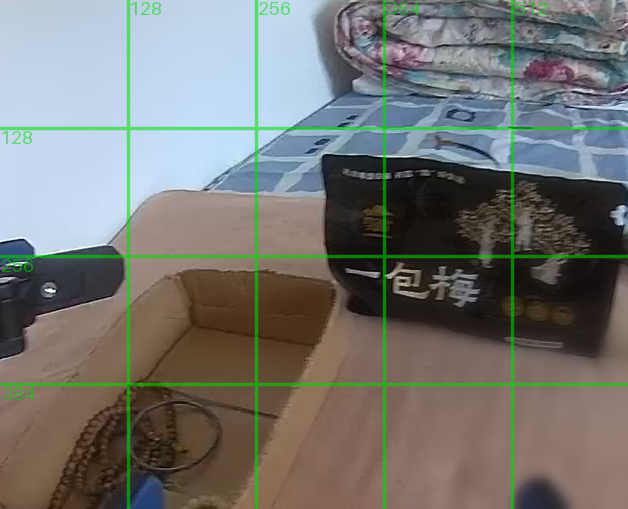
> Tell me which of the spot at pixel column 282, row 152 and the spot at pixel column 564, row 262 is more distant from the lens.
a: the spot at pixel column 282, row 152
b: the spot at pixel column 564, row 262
a: the spot at pixel column 282, row 152
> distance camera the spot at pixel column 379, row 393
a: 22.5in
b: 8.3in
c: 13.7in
c: 13.7in
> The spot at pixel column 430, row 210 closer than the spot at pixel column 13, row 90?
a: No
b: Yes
b: Yes
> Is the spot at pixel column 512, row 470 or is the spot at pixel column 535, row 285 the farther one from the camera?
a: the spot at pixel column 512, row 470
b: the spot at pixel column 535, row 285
b: the spot at pixel column 535, row 285
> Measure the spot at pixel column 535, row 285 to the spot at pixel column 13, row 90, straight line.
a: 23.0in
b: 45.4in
a: 23.0in
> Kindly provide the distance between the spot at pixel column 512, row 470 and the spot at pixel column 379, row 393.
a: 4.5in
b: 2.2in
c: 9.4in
a: 4.5in
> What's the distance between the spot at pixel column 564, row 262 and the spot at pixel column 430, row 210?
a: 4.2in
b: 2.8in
a: 4.2in
